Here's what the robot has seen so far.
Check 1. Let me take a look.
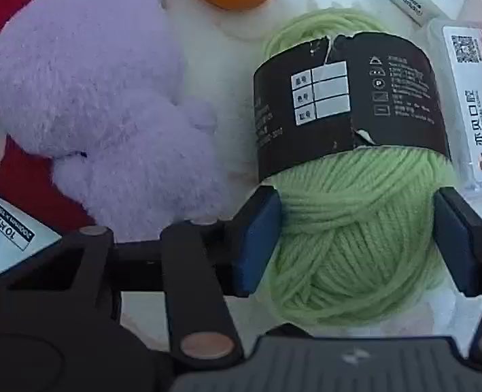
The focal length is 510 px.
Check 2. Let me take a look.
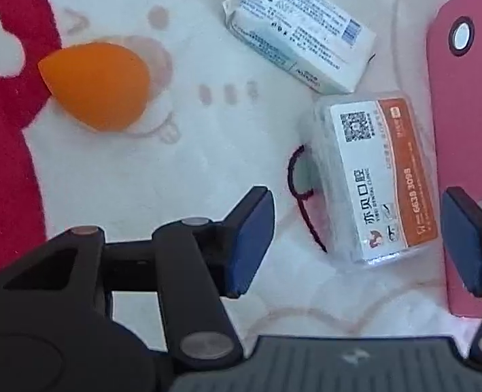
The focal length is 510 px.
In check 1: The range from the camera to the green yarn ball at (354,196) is 0.149 metres.
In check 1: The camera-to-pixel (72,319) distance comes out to 0.073 metres.
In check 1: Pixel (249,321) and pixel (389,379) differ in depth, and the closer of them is pixel (389,379).
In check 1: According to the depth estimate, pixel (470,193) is 0.226 metres from the camera.
